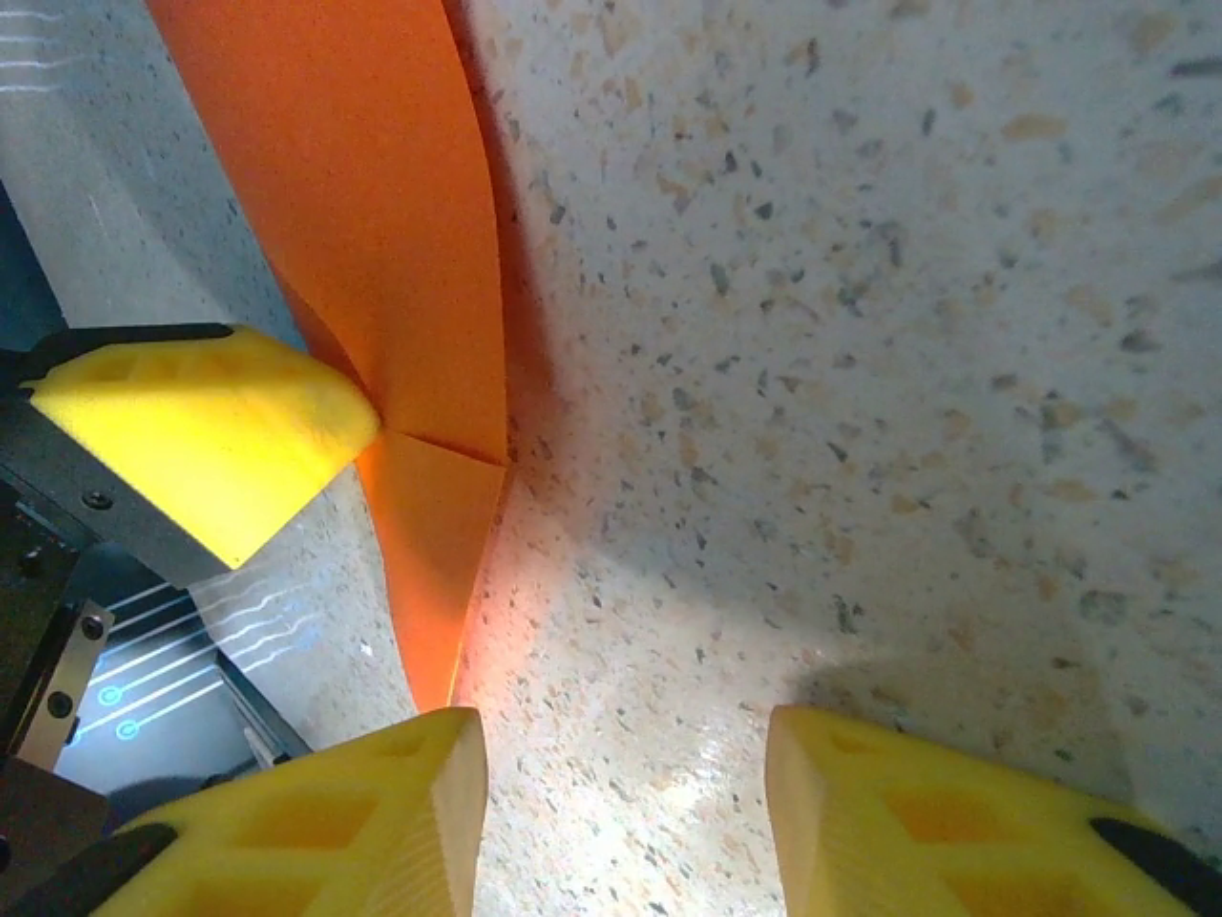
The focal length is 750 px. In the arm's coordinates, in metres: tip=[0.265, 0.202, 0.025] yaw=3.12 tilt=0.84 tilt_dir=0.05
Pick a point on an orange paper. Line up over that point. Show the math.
Orange paper: at (337, 113)
Spot straight below the gripper: (715, 677)
Gap right in the image ≈ -0.081 m
Gap up in the image ≈ 0.067 m
Image right, in the arm's axes = (cos(yaw), sin(yaw)) = (cos(3.12), sin(3.12)) = (-1.000, 0.022)
Image up, in the arm's axes = (-sin(yaw), cos(yaw)) = (-0.022, -1.000)
Move = gap right * image right + gap up * image up = -0.081 * (-1.000, 0.022) + 0.067 * (-0.022, -1.000) = (0.080, -0.069) m
New position = tip + move = (0.265, 0.202) + (0.080, -0.069) = (0.345, 0.133) m
Distance to move = sqrt(0.080^2 + (-0.069)^2) = 0.106 m
Lined up to begin with (within 0.02 m)? 0.106 >= 0.02, so no
